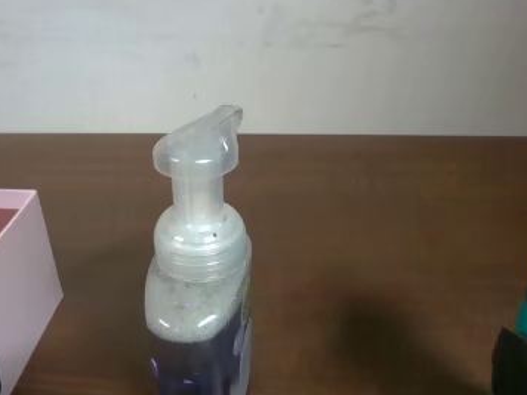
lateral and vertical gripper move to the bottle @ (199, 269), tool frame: 1.2 cm to the left, then 4.2 cm down
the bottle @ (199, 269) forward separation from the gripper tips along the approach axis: 9.5 cm
